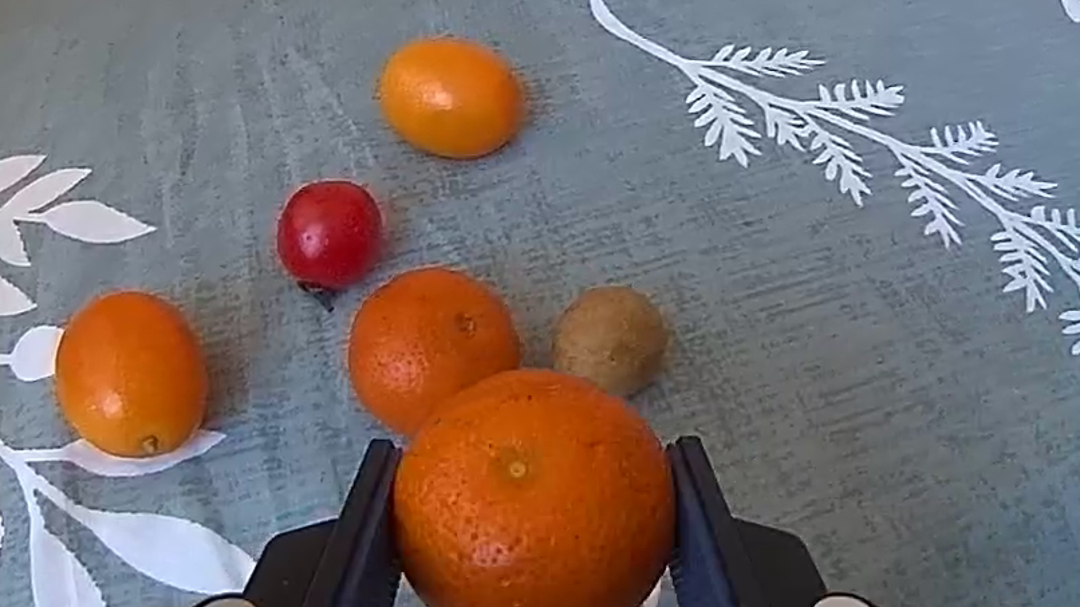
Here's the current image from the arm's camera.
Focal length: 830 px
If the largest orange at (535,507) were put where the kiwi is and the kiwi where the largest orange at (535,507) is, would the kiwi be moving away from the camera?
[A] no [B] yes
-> [A] no
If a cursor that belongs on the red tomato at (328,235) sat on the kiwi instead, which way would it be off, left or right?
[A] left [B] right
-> [B] right
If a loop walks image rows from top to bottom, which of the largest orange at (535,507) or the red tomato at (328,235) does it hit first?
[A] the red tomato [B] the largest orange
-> [A] the red tomato
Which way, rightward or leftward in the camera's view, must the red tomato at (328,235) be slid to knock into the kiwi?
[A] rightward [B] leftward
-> [A] rightward
